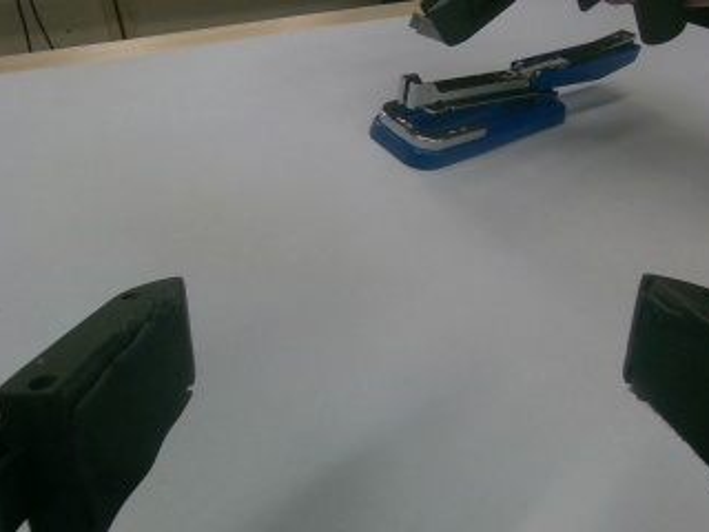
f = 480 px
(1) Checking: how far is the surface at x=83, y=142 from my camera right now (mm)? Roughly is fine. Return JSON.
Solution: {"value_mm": 270}
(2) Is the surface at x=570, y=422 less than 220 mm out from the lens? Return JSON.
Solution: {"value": true}
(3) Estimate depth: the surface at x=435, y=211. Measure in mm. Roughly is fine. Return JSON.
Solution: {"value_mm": 244}
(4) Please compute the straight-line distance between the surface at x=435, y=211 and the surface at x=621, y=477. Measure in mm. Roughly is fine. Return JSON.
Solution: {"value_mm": 140}
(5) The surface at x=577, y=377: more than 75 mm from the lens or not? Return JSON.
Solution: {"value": true}
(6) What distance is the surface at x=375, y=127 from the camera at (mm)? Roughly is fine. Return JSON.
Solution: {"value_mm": 288}
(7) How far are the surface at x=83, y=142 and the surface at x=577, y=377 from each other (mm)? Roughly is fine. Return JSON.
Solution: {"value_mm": 276}
